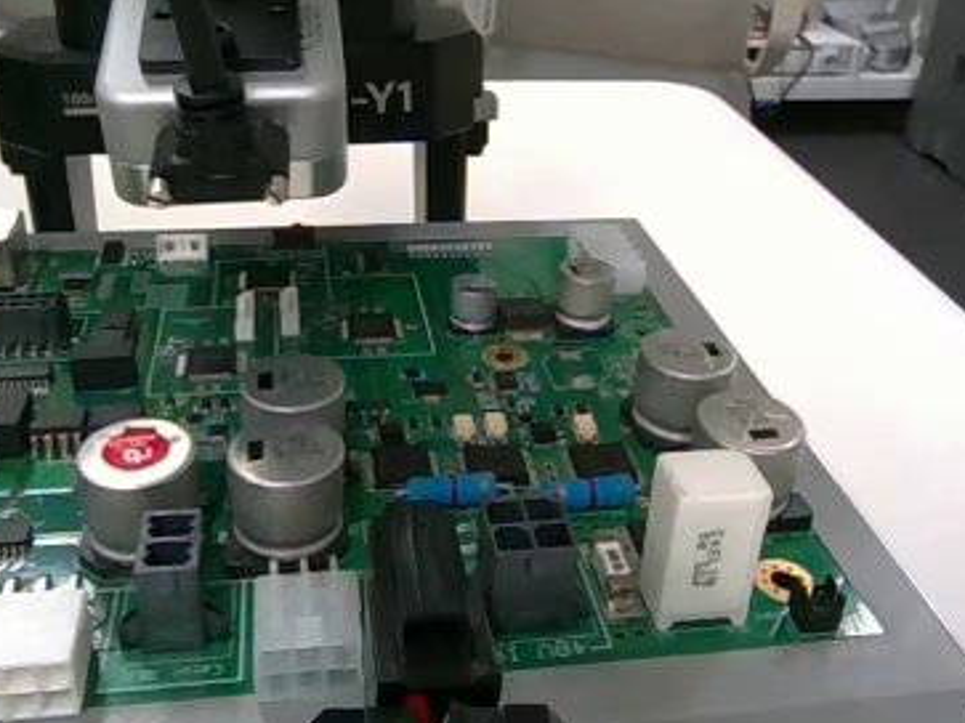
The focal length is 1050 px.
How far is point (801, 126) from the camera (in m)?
2.939
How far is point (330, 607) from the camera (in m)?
0.138
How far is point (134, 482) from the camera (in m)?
0.151
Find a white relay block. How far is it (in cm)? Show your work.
Pixel: (708, 527)
Opposite edges: (694, 617), (718, 451)
Size in the image = √((718 - 694)² + (617 - 451)²) = 168 px
Actual size ≈ 2.4 cm
Depth = focal length · actual size / size in the image = 1050 · 2.4 / 168 = 15.0 cm
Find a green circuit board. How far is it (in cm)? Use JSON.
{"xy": [424, 381], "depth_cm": 20.3}
